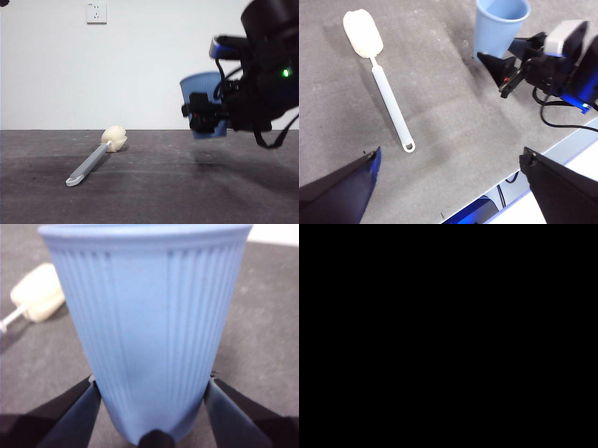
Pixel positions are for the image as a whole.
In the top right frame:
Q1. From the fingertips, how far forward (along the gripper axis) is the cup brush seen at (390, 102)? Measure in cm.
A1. To be level with the cup brush seen at (390, 102), the gripper must still advance 23.0 centimeters.

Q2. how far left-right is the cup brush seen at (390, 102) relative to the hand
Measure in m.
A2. The left/right gap between the gripper fingers and the cup brush seen at (390, 102) measures 0.105 meters left.

